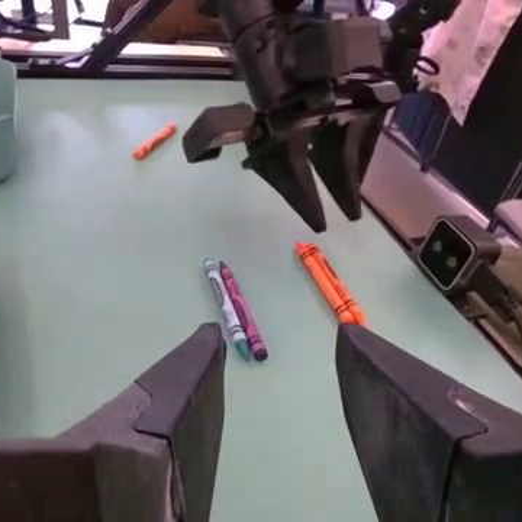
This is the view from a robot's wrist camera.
Q: After a pan to centre the orange crayon at pixel (154, 142) that stops halfway, on which side of centre does the orange crayon at pixel (154, 142) remain, right or left? Format: JSON
A: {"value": "left"}
Q: If the aim is to nudge the purple crayon at pixel (257, 347) so it ends up further from the orange crayon at pixel (154, 142), should the gripper contact the purple crayon at pixel (257, 347) on its right or left side from the camera's perspective? Format: JSON
A: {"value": "left"}
